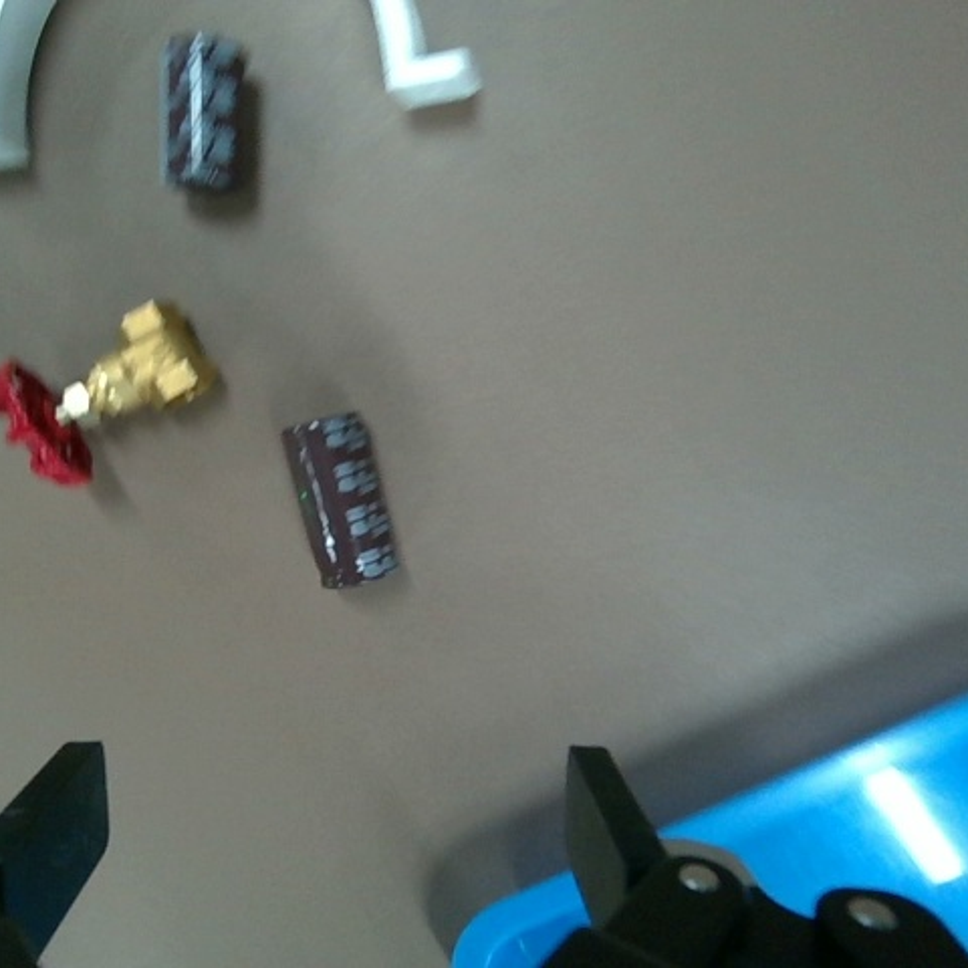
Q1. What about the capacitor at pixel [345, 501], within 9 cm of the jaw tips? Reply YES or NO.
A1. NO

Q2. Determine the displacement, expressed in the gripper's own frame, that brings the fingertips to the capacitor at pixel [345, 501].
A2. left by 0.4 cm, up by 4.9 cm and forward by 11.9 cm

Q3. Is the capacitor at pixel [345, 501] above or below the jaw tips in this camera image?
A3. above

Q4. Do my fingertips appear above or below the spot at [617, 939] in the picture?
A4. above

